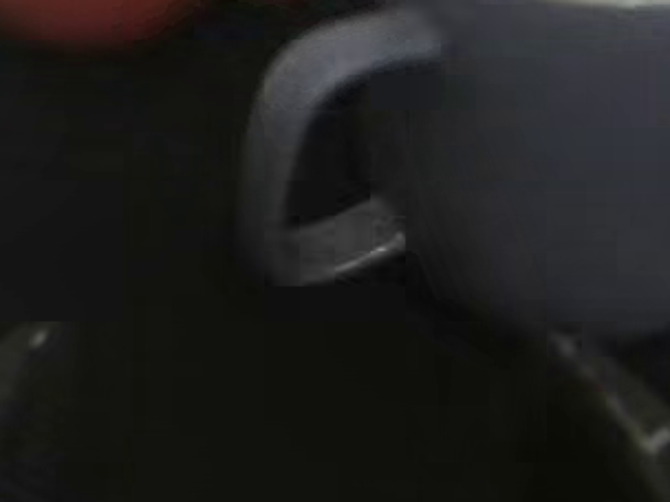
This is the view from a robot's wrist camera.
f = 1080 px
I'd like to know which is nearer the camera: the point at (x=360, y=351) or the point at (x=340, y=161). Answer: The closer one is the point at (x=360, y=351).
Camera distance of the point at (x=355, y=181) in cm? No need to be exact. Answer: The point at (x=355, y=181) sits about 25 cm away.
Does the point at (x=525, y=34) lie farther from the camera than the point at (x=131, y=223)? True or false? Answer: false
